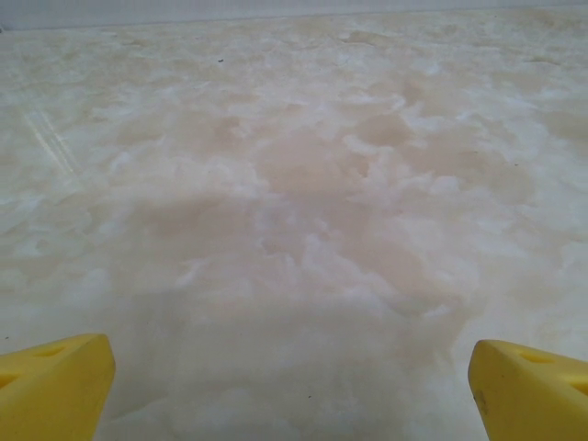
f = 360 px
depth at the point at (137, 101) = 0.28 metres.
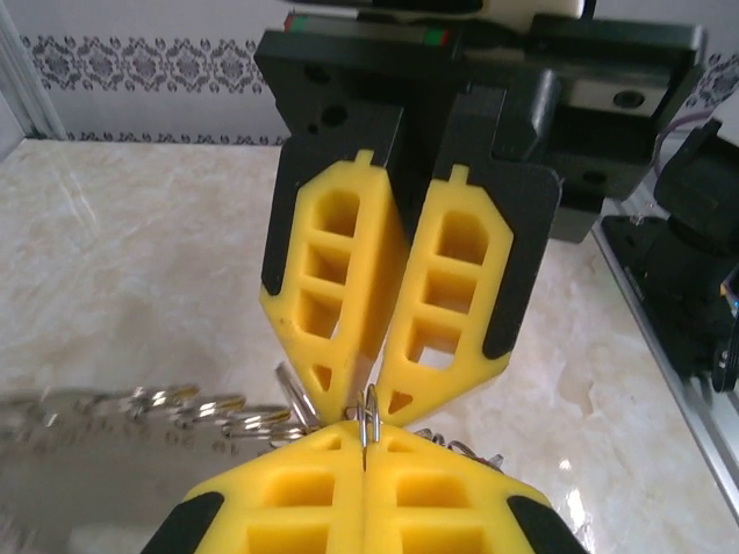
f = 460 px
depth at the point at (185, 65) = 0.61 metres.
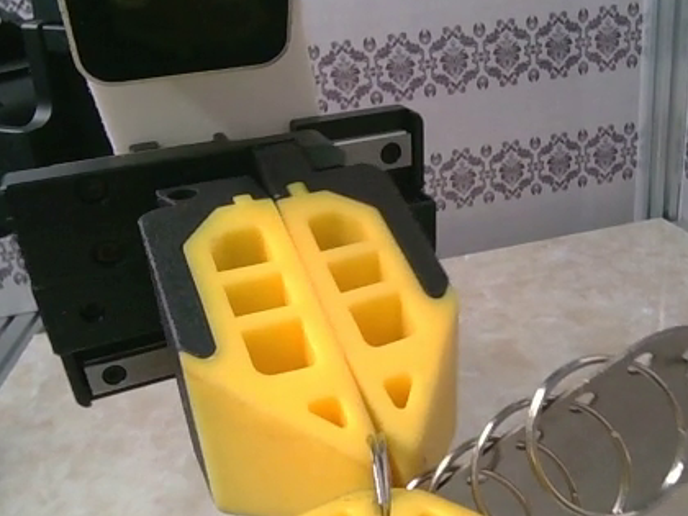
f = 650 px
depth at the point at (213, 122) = 0.16 metres.
